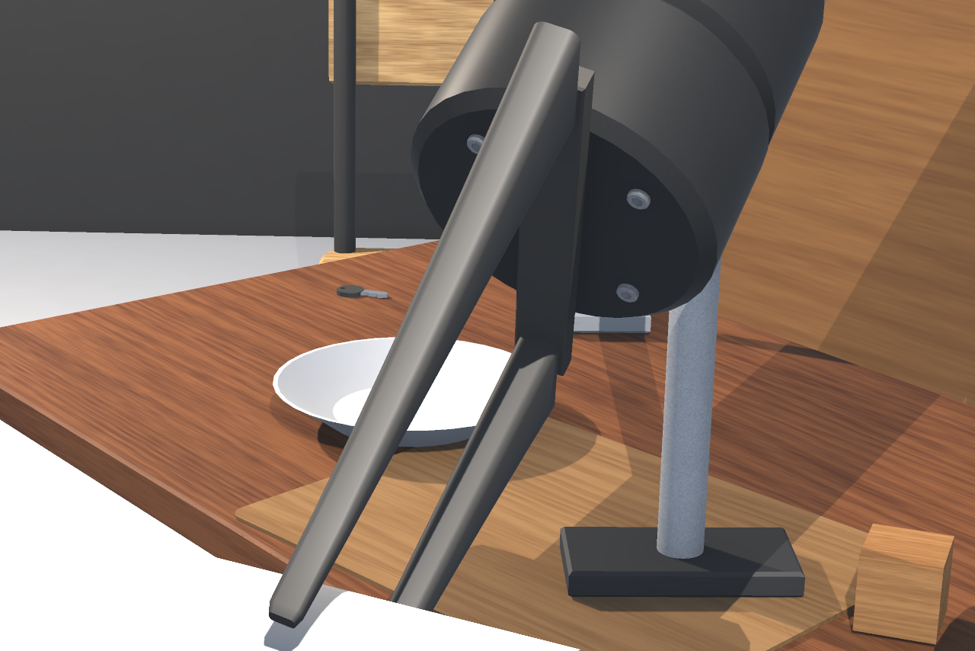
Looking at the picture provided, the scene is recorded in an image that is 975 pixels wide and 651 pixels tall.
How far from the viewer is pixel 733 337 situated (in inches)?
59.83

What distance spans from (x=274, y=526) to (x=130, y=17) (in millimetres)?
3209

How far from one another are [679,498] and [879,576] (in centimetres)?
11.4

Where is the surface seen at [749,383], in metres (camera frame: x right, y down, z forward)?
(0.182, 0.040, 1.426)

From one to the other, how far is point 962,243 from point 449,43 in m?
1.121

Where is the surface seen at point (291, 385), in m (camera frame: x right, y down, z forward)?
(-0.128, 0.039, 1.337)

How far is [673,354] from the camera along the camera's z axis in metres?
1.075

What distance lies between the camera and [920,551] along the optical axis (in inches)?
41.53

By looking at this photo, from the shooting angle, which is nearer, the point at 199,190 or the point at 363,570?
the point at 363,570

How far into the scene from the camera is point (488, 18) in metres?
0.456

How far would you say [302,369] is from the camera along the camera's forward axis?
1.364 metres

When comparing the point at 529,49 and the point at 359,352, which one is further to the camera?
the point at 359,352

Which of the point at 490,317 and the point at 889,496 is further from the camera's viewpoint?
the point at 490,317

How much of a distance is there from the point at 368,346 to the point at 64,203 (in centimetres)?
307.1

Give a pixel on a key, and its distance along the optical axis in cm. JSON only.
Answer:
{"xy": [359, 292], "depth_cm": 159.2}

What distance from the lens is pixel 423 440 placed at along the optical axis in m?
1.277

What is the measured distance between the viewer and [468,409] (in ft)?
4.412

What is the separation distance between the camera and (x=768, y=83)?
0.456 metres
